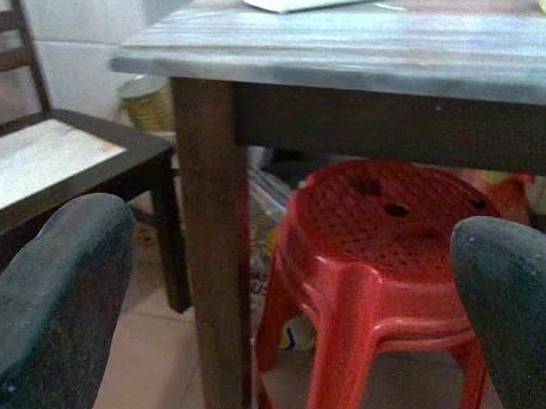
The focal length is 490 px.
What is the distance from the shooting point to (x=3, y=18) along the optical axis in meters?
0.921

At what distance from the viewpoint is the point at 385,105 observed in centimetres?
41.1

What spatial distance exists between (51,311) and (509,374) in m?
0.073

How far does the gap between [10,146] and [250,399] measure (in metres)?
0.621

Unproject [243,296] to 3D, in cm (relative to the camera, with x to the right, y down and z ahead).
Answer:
(-3.8, 11.7, 63.0)

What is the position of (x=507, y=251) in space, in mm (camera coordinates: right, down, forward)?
(39, 8, 83)

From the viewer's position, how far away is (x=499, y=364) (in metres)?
0.087

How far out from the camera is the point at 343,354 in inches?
23.66

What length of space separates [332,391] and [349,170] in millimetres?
309

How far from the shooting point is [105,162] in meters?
0.843

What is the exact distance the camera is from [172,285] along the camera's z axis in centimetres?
106.8

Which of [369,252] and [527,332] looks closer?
[527,332]

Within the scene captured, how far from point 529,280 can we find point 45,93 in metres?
1.103

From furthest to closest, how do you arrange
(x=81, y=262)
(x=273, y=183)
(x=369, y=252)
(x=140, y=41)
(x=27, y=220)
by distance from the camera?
(x=273, y=183), (x=27, y=220), (x=369, y=252), (x=140, y=41), (x=81, y=262)

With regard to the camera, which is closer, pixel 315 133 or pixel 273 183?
pixel 315 133

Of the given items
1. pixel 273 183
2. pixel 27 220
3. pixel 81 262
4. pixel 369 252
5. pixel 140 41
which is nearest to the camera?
pixel 81 262

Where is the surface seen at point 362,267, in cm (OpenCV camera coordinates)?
(10.2, 7.1, 56.6)

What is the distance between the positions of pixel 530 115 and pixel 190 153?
1.005 ft

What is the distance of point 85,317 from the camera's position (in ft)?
0.243

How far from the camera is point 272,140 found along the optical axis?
46.8cm

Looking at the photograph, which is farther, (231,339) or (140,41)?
(231,339)

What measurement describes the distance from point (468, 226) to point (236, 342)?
598 mm

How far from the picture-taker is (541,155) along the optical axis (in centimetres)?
41.0
